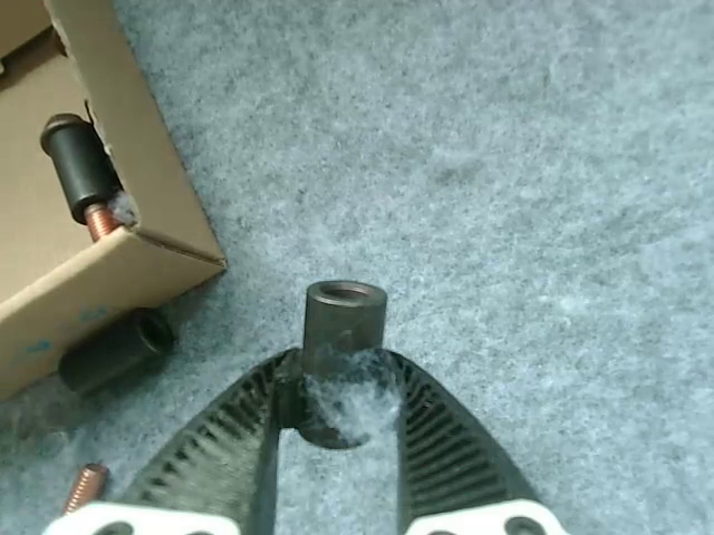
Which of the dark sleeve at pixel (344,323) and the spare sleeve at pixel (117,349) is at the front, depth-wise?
the dark sleeve
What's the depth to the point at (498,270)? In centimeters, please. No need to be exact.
16 centimeters
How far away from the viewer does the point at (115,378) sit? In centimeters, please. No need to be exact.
17 centimeters
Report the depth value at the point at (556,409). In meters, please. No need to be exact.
0.15 meters
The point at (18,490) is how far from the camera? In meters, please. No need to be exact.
0.19 meters
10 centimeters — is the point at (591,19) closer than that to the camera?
no
